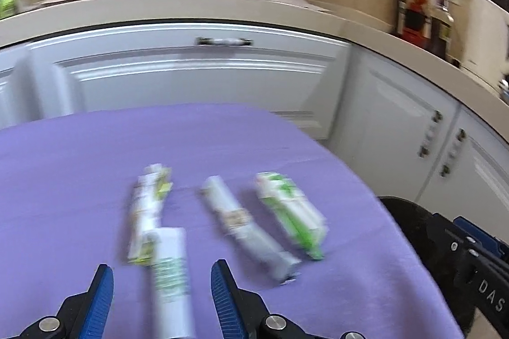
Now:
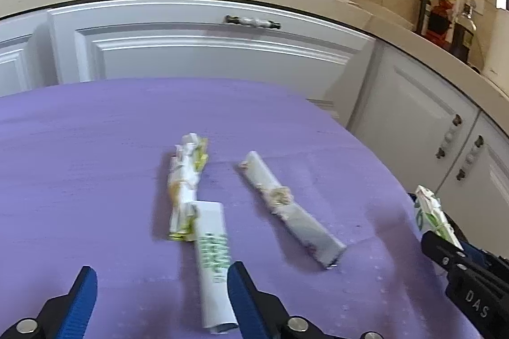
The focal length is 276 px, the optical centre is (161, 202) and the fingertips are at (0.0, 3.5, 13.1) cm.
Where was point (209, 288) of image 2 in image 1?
[163, 307]
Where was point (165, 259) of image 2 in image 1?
[126, 282]
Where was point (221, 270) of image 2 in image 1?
[175, 290]
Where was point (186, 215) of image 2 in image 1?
[143, 243]
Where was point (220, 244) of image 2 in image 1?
[177, 267]
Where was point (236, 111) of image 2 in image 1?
[203, 136]
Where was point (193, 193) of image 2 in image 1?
[155, 220]
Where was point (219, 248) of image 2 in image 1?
[175, 271]
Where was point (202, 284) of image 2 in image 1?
[157, 304]
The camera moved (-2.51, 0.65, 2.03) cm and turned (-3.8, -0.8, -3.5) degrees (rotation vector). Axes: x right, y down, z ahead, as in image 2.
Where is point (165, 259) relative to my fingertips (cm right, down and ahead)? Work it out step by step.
Same point in image 1: (126, 282)
Lens distortion: small
Corrected for the turn = (126, 282) rotated by (3.8, 0.8, 3.5) degrees = (126, 260)
Parallax in x = 126 − 165 = -39 px
Pixels from centre = 126 − 161 = -35 px
Depth = (focal length × move right − pixels from centre × move ahead) ÷ parallax = (276 × (-2.51) − (-35) × 2.03) ÷ (-39) = (-692.76 − (-71.05)) ÷ (-39) = -621.71 ÷ (-39) = 15.9 cm
Right of the camera = (x − centre x) × depth ÷ focal length = (165 − 161) × 15.9 ÷ 276 = 0.2 cm
Down from the camera = (y − centre y) × depth ÷ focal length = (259 − 202) × 15.9 ÷ 276 = 3.3 cm
From the fingertips = (right, down, depth) − fingertips = (0.2, 3.3, 15.9) − (0.0, 3.5, 13.1) = (0.2, -0.2, 2.8) cm
Would the fingertips close on that exact spot? no
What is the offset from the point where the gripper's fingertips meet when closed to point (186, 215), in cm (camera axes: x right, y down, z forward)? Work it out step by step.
Same point in image 1: (143, 243)
Lens distortion: small
Corrected for the turn = (143, 243) rotated by (3.8, 0.8, 3.5) degrees = (145, 223)
Parallax in x = 145 − 186 = -41 px
Pixels from centre = 145 − 161 = -16 px
Depth = (focal length × move right − pixels from centre × move ahead) ÷ parallax = (276 × (-2.51) − (-16) × 2.03) ÷ (-41) = (-692.76 − (-32.48)) ÷ (-41) = -660.28 ÷ (-41) = 16.1 cm
Right of the camera = (x − centre x) × depth ÷ focal length = (186 − 161) × 16.1 ÷ 276 = 1.5 cm
Down from the camera = (y − centre y) × depth ÷ focal length = (215 − 202) × 16.1 ÷ 276 = 0.8 cm
From the fingertips = (right, down, depth) − fingertips = (1.5, 0.8, 16.1) − (0.0, 3.5, 13.1) = (1.5, -2.7, 3.0) cm
Would the fingertips close on that exact spot? no
